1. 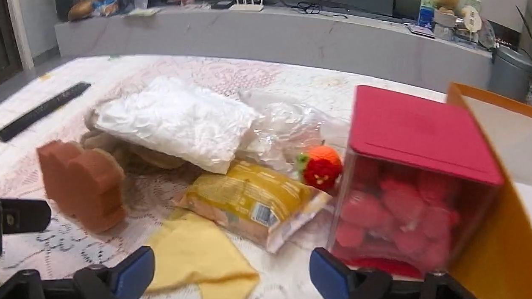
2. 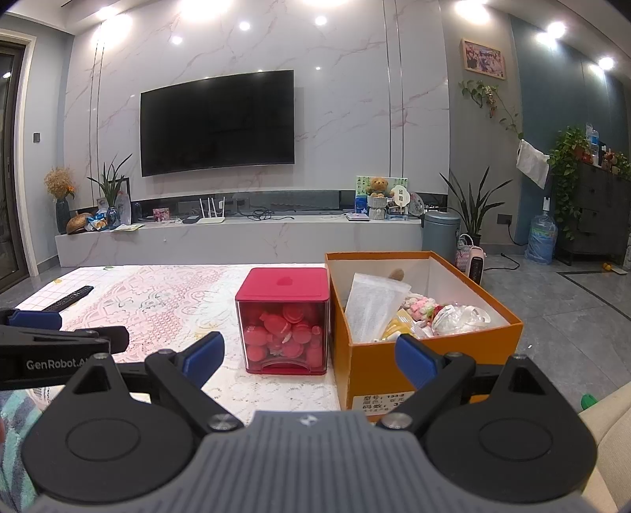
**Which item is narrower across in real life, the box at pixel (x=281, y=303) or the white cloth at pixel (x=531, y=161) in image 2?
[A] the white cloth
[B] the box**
[B]

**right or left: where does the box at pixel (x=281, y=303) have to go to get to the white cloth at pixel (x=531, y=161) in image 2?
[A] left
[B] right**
[B]

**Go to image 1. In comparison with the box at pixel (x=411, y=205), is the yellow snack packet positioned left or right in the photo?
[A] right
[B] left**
[B]

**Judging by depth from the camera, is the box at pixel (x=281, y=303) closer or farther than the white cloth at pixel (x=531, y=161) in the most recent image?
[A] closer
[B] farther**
[A]

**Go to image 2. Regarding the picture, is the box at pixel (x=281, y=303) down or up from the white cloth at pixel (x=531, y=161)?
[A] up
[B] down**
[B]

